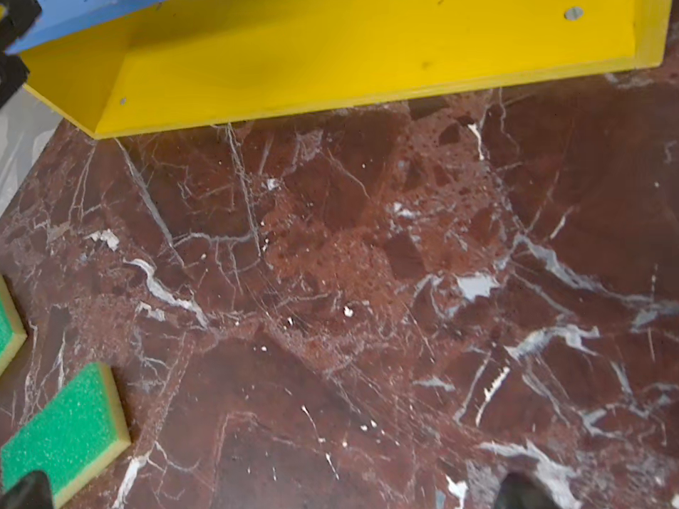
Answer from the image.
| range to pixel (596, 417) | 25 cm |
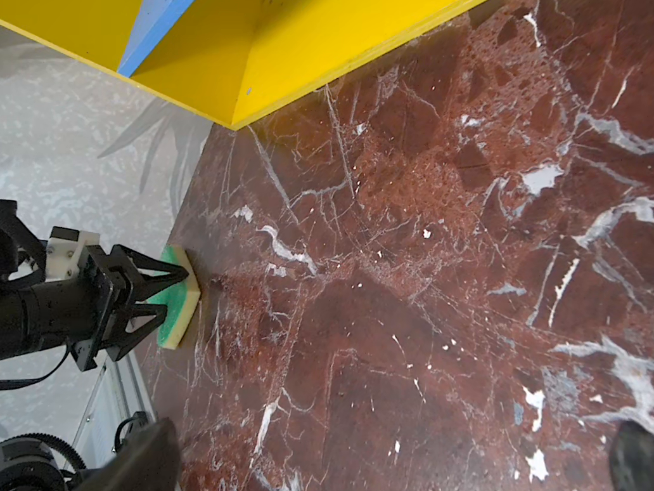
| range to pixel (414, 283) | 26 cm |
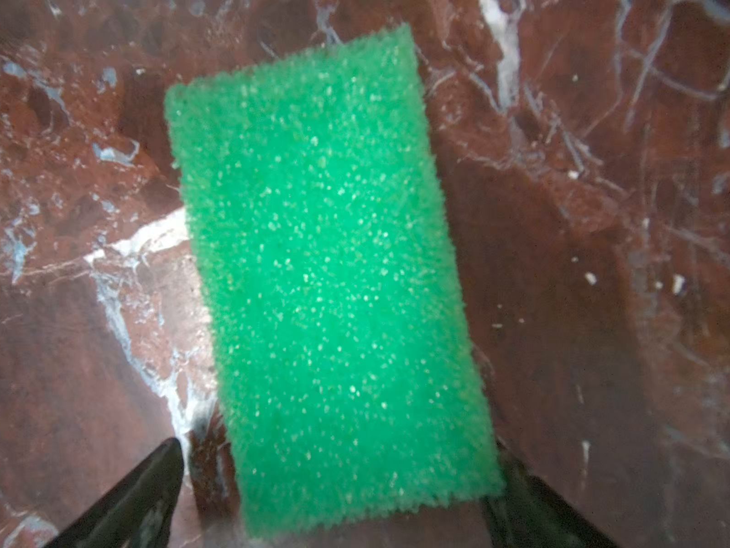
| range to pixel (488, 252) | 10 cm |
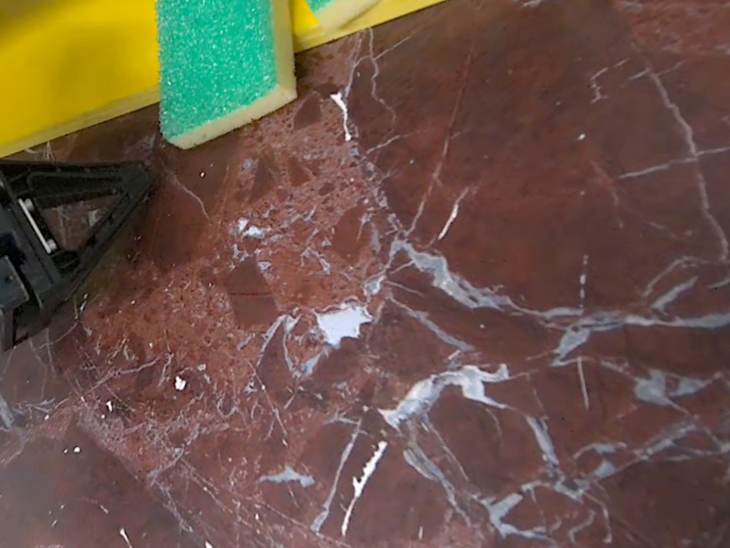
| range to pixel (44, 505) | 28 cm |
